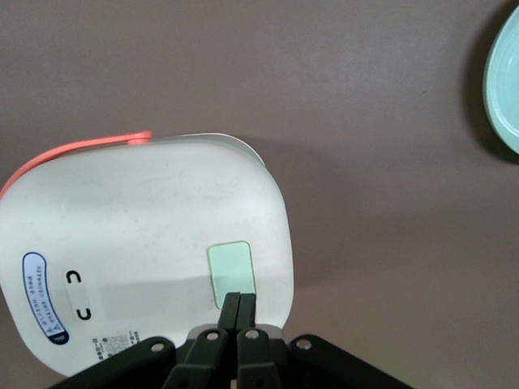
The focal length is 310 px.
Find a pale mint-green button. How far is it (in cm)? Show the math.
Position in the image: (231, 263)
Edge pixels: (210, 277), (253, 271)
Size in the image = sqrt((253 - 210)**2 + (277 - 271)**2) = 43 px
Physical size ~ 2.6 cm
Distance = focal length * physical size / size in the image = 310 * 2.6 / 43 = 18.7 cm
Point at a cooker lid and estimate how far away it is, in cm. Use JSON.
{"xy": [139, 234], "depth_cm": 17.6}
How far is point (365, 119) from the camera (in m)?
0.35
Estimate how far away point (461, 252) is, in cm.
39.6
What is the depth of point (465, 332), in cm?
42.7
